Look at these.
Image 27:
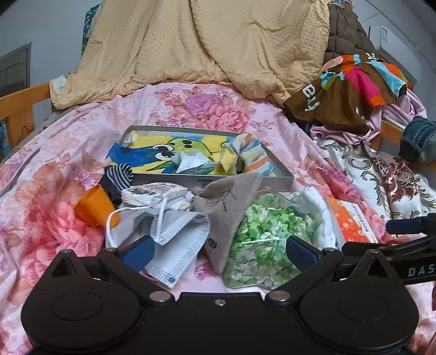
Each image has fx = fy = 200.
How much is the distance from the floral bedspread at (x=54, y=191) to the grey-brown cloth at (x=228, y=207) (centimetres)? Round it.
22
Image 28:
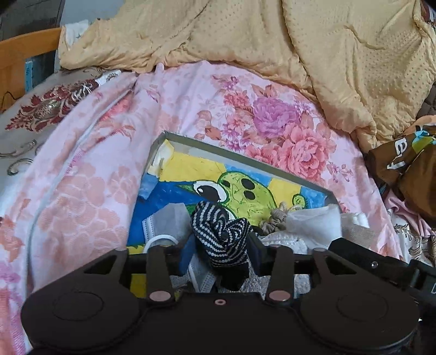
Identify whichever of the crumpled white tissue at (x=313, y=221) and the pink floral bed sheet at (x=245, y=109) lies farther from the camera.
pink floral bed sheet
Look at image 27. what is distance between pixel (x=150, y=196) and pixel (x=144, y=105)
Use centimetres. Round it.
47
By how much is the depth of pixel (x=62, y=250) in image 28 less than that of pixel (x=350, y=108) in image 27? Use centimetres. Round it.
39
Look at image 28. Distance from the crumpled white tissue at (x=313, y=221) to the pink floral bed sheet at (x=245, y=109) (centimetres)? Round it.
33
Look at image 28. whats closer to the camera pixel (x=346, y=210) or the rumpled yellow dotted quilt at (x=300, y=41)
pixel (x=346, y=210)
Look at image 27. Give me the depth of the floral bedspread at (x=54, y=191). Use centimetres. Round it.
20
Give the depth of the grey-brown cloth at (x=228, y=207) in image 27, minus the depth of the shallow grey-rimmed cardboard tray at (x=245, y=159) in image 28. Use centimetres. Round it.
-14
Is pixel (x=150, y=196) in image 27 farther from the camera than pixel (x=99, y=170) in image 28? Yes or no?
Yes.
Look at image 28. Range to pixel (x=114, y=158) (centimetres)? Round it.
16
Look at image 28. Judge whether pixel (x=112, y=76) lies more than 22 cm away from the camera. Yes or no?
Yes.
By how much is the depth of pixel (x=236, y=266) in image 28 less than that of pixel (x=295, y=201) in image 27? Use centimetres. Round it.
11
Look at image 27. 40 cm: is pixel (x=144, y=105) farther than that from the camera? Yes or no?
Yes.
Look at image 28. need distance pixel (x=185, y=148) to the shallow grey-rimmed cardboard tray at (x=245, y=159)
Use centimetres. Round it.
10
